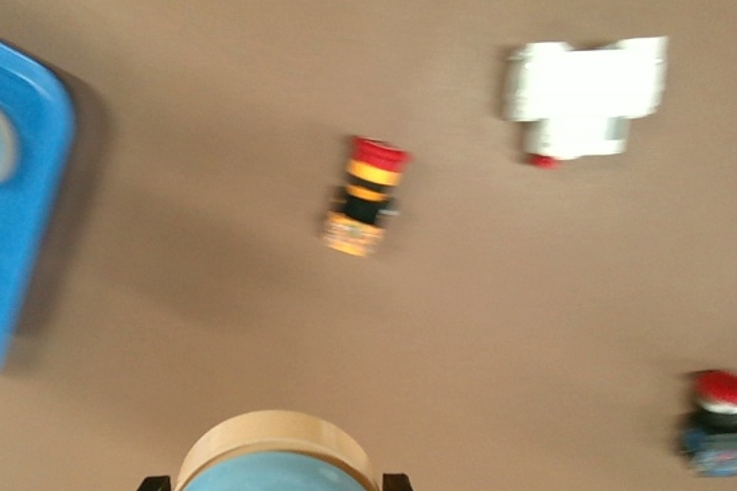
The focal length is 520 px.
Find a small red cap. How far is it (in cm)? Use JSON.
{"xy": [374, 152], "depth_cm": 34.0}
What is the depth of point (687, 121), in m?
0.35
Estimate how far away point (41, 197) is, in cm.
36.6
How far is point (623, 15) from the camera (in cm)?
32.8
